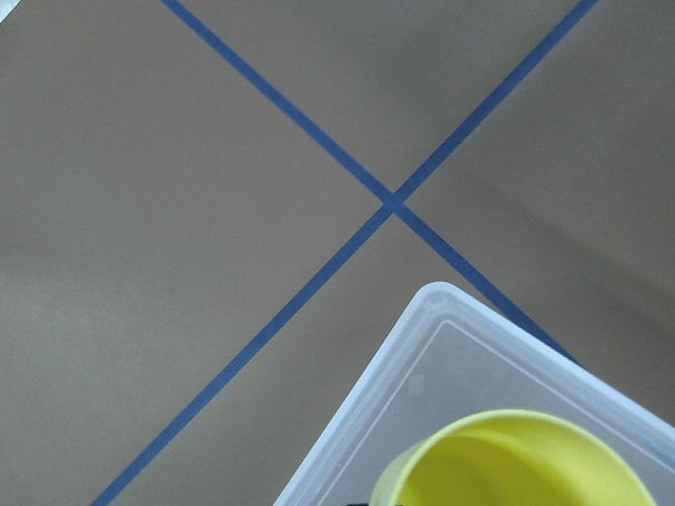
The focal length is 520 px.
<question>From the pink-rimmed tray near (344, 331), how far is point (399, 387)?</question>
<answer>The camera can't see the pink-rimmed tray from here.</answer>
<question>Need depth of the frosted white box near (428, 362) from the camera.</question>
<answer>36.5 centimeters</answer>
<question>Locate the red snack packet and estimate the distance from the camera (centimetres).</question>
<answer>I can't find the red snack packet in this picture.</answer>
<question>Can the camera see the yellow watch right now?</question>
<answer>No</answer>
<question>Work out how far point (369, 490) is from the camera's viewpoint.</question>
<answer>36.0 centimeters</answer>
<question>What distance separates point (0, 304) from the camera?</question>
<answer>45.0 centimeters</answer>
